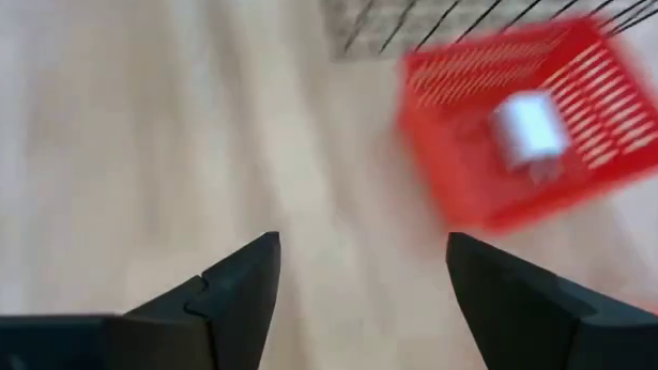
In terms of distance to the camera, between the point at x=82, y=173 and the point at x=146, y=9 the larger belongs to the point at x=146, y=9.
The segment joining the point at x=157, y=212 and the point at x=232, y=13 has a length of 16.2 centimeters.
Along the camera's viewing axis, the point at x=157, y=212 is 21.0 centimeters out.
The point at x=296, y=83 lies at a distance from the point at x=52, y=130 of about 16.1 centimeters.
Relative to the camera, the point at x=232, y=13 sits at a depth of 26.6 centimeters.
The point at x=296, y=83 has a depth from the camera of 25.2 centimeters.
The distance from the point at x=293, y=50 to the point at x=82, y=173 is 16.4 centimeters.
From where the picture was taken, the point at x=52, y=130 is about 21.7 centimeters away.
